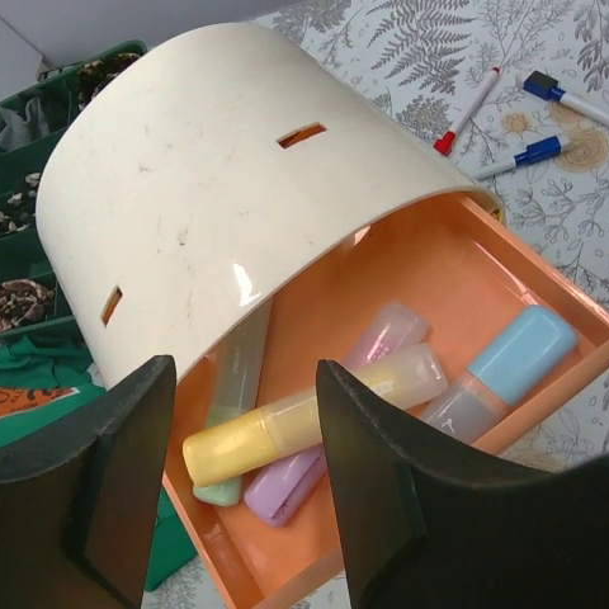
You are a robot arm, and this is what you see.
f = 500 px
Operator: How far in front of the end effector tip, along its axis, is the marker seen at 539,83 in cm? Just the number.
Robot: 32.7
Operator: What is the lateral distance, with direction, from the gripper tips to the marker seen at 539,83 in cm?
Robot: 24.2 to the right
